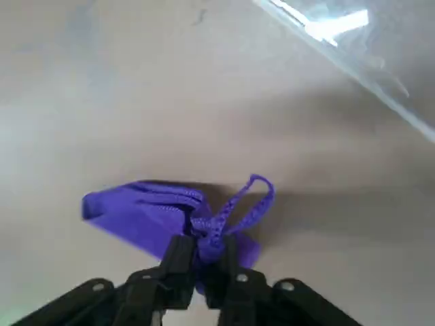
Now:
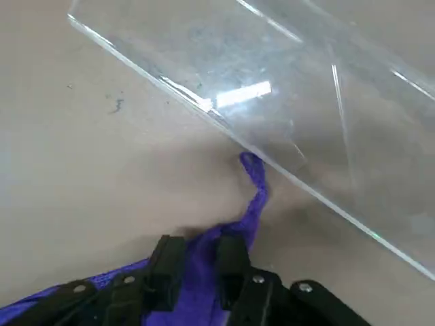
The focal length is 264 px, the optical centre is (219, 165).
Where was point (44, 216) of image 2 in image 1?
[140, 120]
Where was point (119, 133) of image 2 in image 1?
[202, 44]
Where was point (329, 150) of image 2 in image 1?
[420, 58]
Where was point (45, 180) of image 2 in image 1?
[141, 89]
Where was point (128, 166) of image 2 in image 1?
[208, 77]
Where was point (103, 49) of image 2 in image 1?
out of view
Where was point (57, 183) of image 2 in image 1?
[150, 91]
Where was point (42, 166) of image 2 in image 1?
[138, 77]
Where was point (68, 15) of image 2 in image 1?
out of view
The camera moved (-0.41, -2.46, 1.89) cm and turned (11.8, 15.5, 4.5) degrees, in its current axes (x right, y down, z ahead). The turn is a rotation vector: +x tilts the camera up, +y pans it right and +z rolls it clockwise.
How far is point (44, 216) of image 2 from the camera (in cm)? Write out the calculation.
In image 1: (140, 120)
Lens distortion: small
Without the rotation = (140, 120) rotated by (-11.8, -15.5, -4.5) degrees = (53, 183)
Disparity in y = 183 - 216 = -33 px
Pixels from centre = 183 - 165 = 18 px
Depth = (focal length * move down - pixels from centre * move ahead) / disparity = (264 * (-2.46) - 18 * 1.89) / (-33) = (-649.44 - 34.02) / (-33) = -683.46 / (-33) = 20.7 cm
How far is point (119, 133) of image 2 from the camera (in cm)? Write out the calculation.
In image 1: (202, 44)
Lens distortion: small
Without the rotation = (202, 44) rotated by (-11.8, -15.5, -4.5) degrees = (123, 105)
Disparity in y = 105 - 133 = -28 px
Pixels from centre = 105 - 165 = -60 px
Depth = (focal length * move down - pixels from centre * move ahead) / disparity = (264 * (-2.46) - (-60) * 1.89) / (-28) = (-649.44 - (-113.4)) / (-28) = -536.04 / (-28) = 19.1 cm
